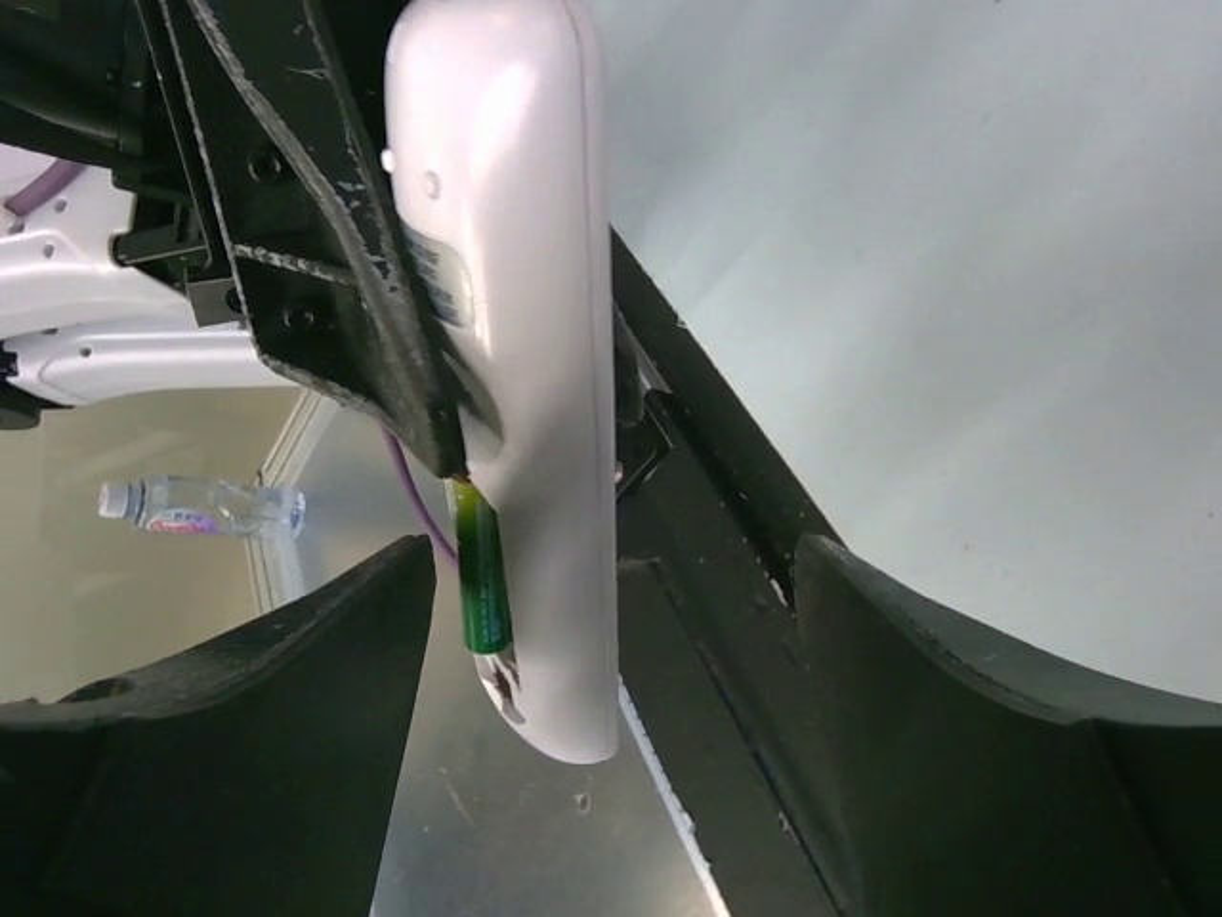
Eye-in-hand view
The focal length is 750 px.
Input: Compute the real length of the plastic bottle. Report lengths in mm.
Output: about 199 mm
Input: Can you estimate how wide the plastic bottle actually is (mm)?
Output: about 57 mm
Input: In terms of distance to the camera, which is greater: the plastic bottle or the remote?
Output: the plastic bottle
Input: Can you estimate how far the remote at (x=514, y=325) is from the green battery at (x=480, y=579) (mm)?
Output: about 57 mm
